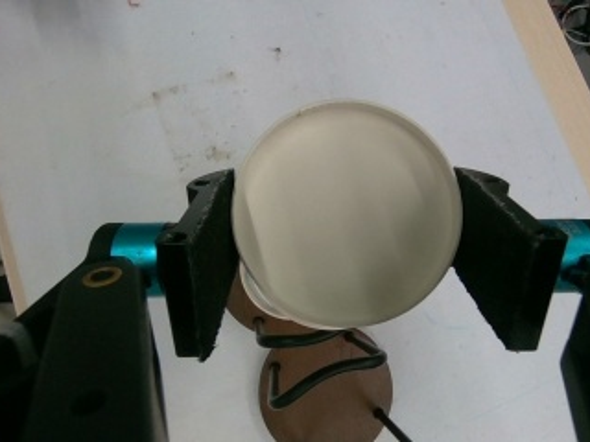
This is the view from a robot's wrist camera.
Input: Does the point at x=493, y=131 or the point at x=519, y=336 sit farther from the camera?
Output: The point at x=493, y=131
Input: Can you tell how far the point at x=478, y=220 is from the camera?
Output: Approximately 9.3cm
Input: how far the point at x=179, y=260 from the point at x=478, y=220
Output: Approximately 6.8cm
